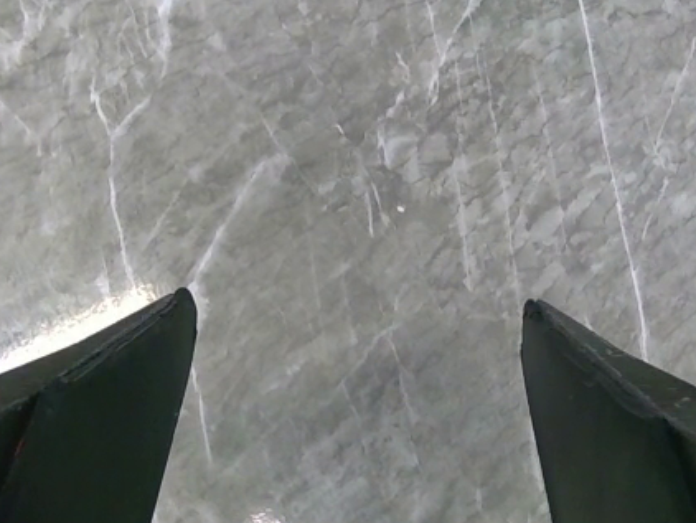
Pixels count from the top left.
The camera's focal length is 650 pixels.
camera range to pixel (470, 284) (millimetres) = 361
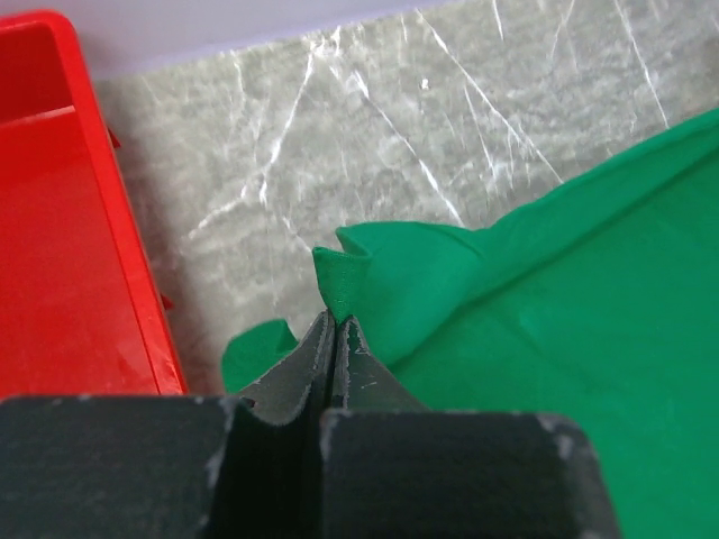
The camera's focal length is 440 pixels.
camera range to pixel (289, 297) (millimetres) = 338
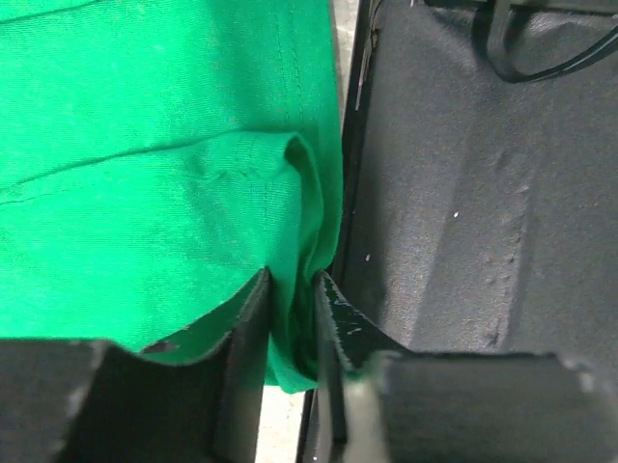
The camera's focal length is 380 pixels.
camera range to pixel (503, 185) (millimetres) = 136
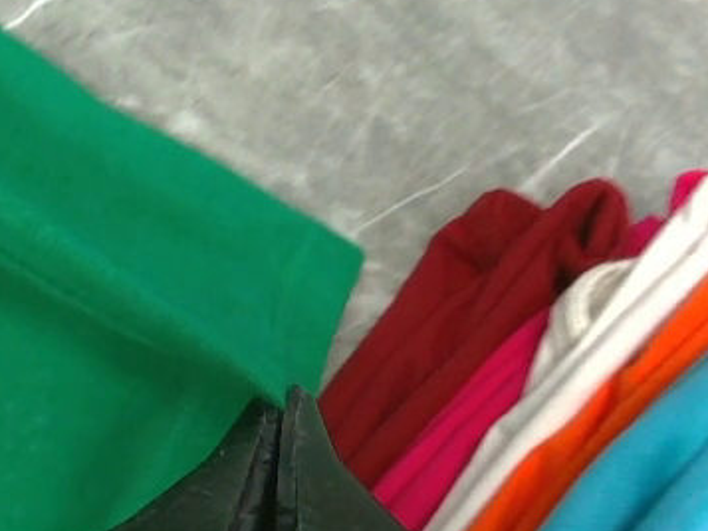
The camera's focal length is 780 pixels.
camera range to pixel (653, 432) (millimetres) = 168
